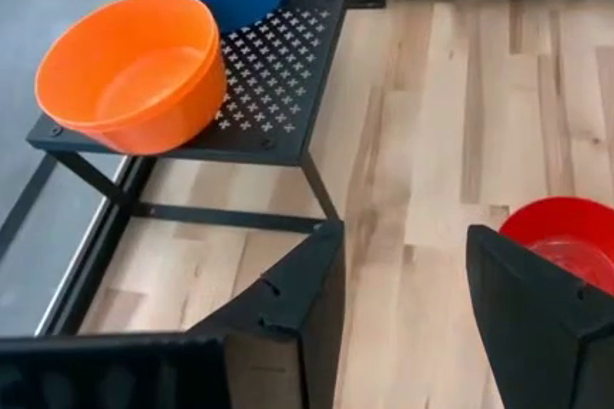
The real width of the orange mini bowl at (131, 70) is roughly 11.5 cm.
